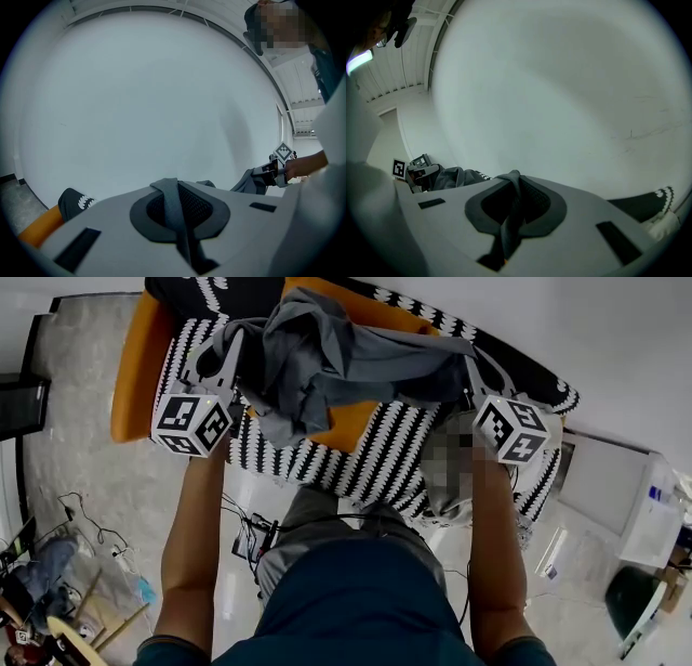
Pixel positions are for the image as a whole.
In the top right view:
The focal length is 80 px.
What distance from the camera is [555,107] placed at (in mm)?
239

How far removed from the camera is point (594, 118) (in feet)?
0.61

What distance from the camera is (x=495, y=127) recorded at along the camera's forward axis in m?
0.42

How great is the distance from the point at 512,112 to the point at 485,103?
0.18m

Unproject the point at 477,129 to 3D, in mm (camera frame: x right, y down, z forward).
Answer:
(-295, -43, 523)

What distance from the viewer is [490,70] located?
1.008 ft

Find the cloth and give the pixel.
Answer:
(509, 231)

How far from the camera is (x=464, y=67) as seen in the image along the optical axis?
392mm

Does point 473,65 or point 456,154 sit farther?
point 456,154

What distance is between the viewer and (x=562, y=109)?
231 mm

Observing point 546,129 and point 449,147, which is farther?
point 449,147

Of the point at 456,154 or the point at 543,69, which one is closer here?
the point at 543,69

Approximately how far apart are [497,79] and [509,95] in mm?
103

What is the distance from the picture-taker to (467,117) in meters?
0.55

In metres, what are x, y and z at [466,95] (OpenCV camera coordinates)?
(-0.364, -0.270, 0.469)

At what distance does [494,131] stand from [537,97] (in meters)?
0.28

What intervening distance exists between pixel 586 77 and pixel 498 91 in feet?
1.08

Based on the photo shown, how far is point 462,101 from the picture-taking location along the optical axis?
0.53 metres
